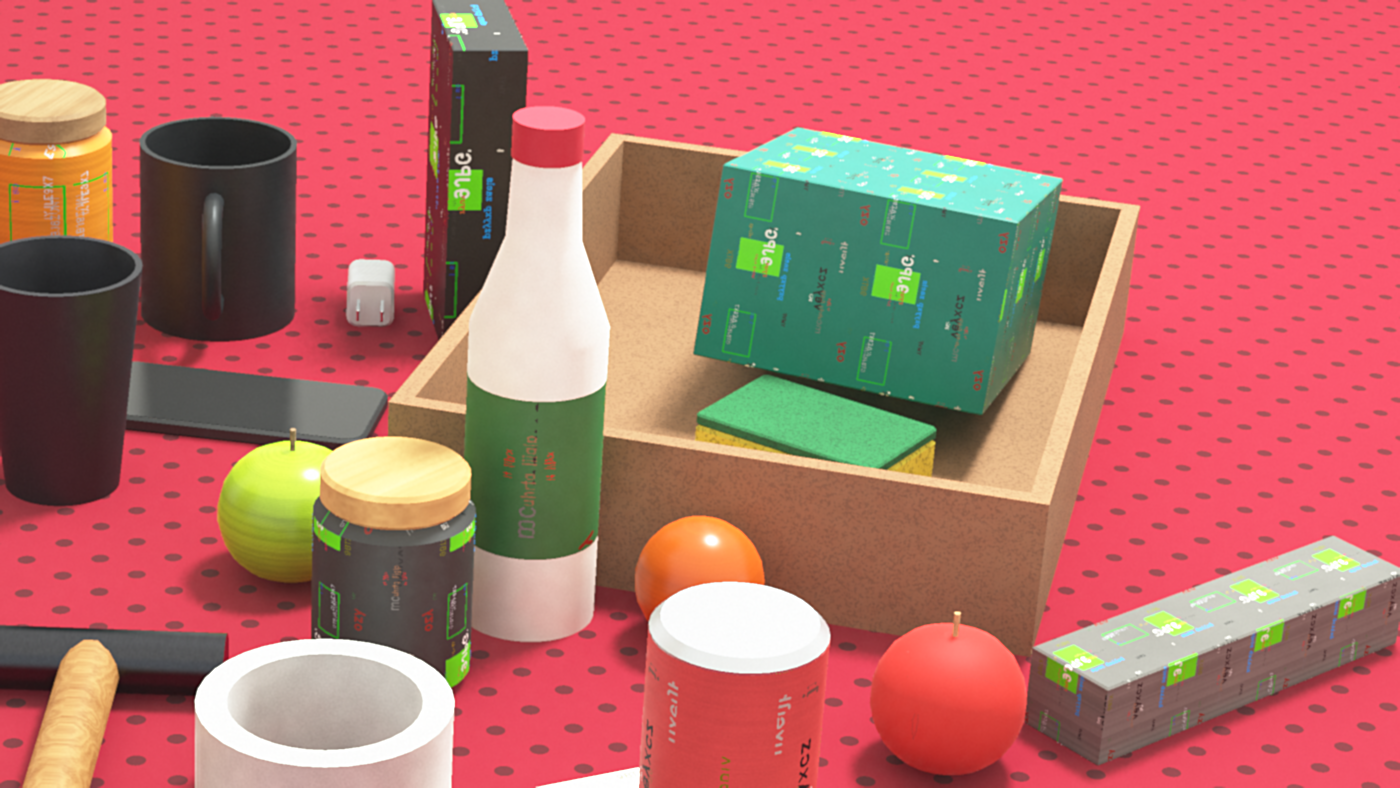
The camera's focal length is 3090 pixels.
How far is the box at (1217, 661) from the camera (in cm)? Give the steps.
True size ≈ 5.6 cm
Edges: (1191, 589), (1235, 708)
Apparent size = √((1235 - 1191)² + (708 - 589)²) = 127 px
Distance from the camera = focal length × true size / apparent size = 3090 × 5.6 / 127 = 136.3 cm
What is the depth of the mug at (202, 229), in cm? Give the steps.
True size ≈ 8.1 cm
Edges: (140, 229), (295, 229)
Apparent size = 295 - 140 = 155 px
Distance from the camera = focal length × true size / apparent size = 3090 × 8.1 / 155 = 161.5 cm
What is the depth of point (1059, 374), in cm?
165.9
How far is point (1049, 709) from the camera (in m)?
1.300
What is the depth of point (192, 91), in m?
2.007
